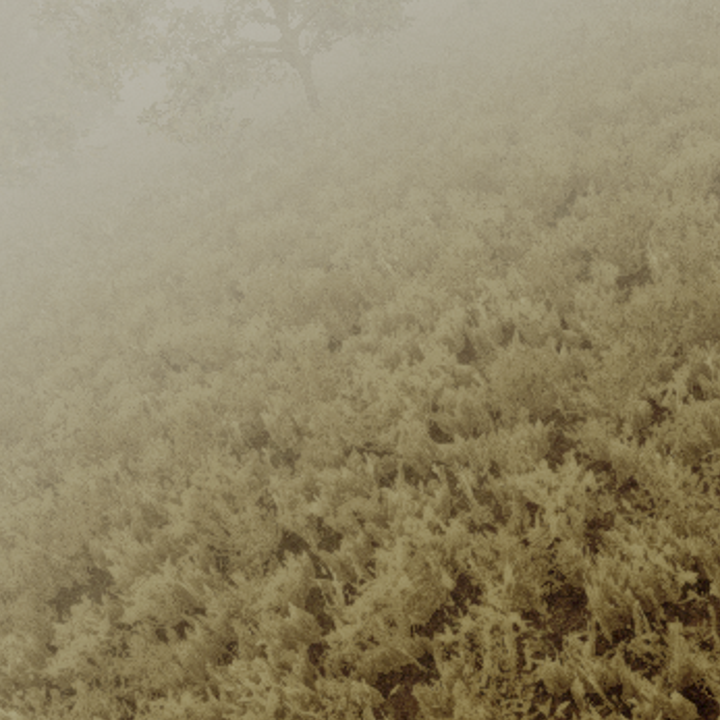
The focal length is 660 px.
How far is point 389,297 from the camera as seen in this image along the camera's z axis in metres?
7.66

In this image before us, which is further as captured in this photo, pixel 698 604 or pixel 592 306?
pixel 592 306

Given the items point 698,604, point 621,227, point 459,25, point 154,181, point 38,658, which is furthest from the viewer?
point 459,25

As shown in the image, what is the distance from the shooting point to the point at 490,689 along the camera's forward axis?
353cm

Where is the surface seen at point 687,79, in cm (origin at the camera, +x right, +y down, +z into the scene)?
(504, -430, 921)

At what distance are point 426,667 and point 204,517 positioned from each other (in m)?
2.13

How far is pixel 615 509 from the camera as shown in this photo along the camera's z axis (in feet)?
14.3

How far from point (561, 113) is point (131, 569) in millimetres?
8250

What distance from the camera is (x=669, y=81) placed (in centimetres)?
920

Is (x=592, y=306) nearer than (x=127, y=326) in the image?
Yes

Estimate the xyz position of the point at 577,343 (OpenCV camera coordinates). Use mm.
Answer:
(1978, -164, 5764)

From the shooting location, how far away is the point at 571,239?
282 inches

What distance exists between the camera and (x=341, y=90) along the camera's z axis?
16833 mm

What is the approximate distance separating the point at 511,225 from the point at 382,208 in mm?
2614

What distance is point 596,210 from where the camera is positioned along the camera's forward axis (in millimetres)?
6633

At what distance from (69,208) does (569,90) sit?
12.7 meters

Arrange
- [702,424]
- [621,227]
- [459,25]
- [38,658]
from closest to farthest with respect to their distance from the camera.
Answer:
1. [702,424]
2. [38,658]
3. [621,227]
4. [459,25]

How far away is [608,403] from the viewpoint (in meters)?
4.76

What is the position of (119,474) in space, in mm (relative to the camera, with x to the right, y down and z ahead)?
(-2064, 959, 6369)

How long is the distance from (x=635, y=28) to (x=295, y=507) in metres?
11.5

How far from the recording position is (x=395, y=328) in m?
7.07

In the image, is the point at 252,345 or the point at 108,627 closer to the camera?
the point at 108,627

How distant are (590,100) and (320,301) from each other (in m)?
5.42
